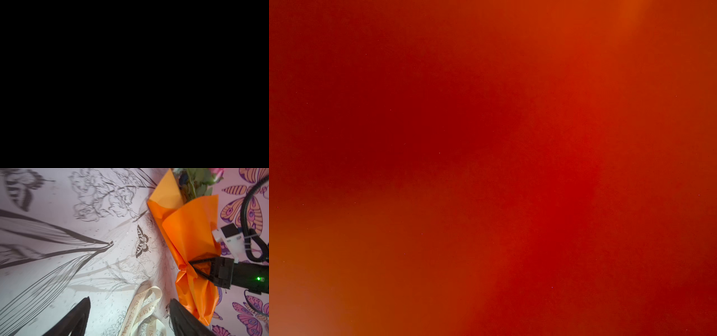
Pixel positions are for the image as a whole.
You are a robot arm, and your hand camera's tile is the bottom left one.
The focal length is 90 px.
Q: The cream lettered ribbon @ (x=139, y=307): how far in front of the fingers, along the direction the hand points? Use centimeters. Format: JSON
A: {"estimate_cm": 8.6}
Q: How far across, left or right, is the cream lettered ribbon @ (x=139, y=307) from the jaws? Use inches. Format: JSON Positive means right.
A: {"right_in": 1.1}
